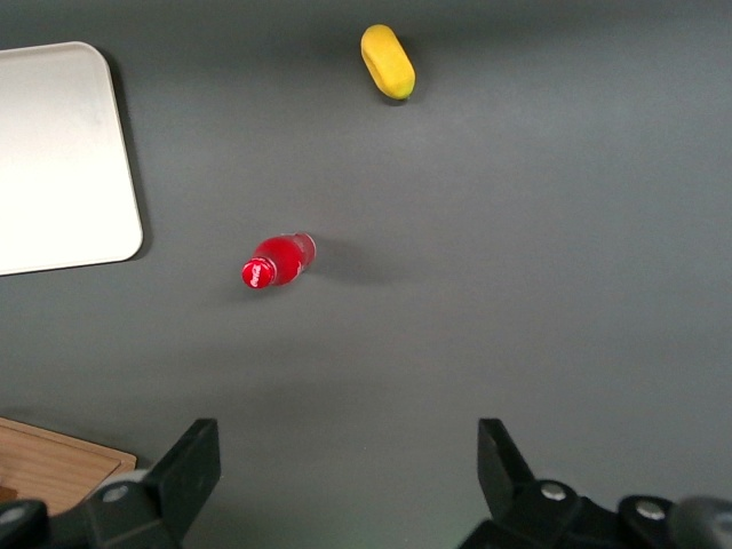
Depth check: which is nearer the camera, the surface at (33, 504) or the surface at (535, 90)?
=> the surface at (33, 504)
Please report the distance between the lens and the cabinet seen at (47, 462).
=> about 57.7cm
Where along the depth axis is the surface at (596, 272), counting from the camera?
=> about 59.3cm
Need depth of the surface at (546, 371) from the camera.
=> about 61.4cm
